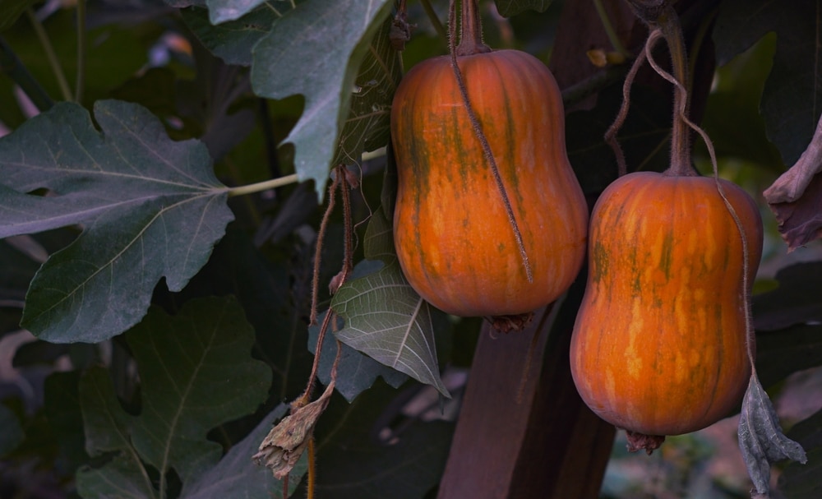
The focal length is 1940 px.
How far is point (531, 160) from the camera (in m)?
1.085
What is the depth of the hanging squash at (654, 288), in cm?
107.4
